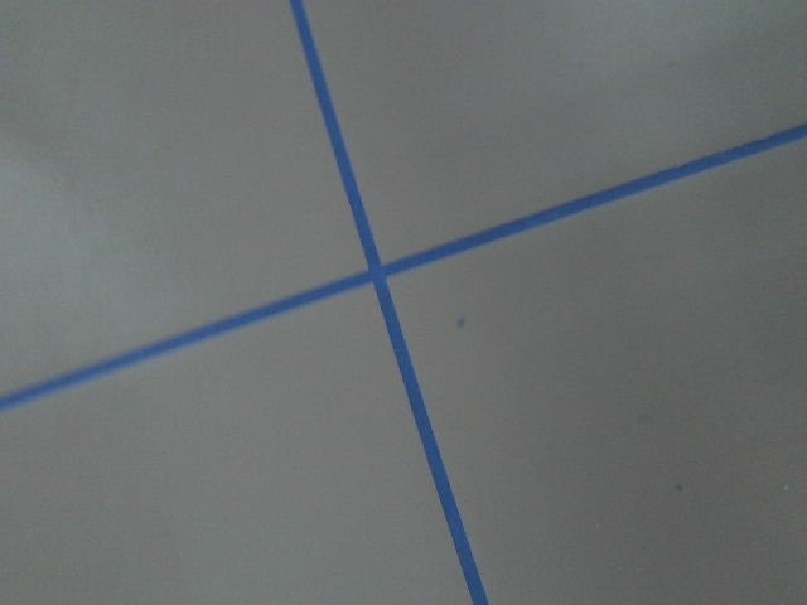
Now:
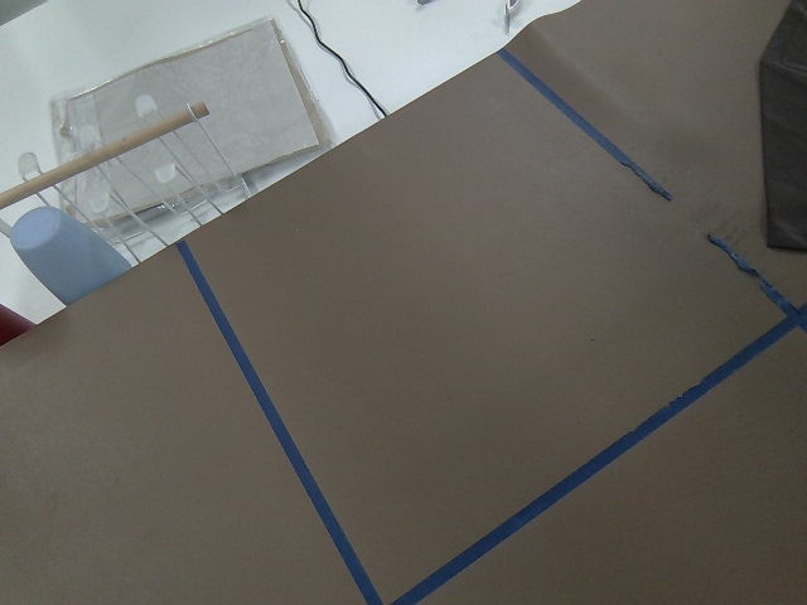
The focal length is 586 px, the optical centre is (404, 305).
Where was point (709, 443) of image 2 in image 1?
[748, 200]
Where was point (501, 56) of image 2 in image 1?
out of view
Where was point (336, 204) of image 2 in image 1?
out of view
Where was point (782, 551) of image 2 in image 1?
[776, 314]
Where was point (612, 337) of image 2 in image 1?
[692, 71]
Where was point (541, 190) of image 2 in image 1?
out of view
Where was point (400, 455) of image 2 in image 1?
[431, 132]
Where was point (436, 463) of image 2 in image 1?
[466, 149]
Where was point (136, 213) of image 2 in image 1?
out of view
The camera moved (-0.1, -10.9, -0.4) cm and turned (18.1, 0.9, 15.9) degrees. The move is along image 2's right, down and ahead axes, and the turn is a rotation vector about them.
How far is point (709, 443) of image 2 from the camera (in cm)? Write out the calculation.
Same point in image 1: (748, 200)
Lens distortion: small
Without the rotation = (748, 200) rotated by (-18.1, -0.9, -15.9) degrees = (711, 299)
Parallax in y = 299 - 443 = -144 px
Pixels from centre = 299 - 305 = -6 px
Depth = (focal length × move down - pixels from centre × move ahead) / parallax = (586 × (-10.9) - (-6) × (-0.4)) / (-144) = (-6387.4 - 2.4) / (-144) = -6389.8 / (-144) = 44.4 cm
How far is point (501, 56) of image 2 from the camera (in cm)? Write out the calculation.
Same point in image 1: out of view, so can't triangulate
Depth by eye ≈ 64.2 cm
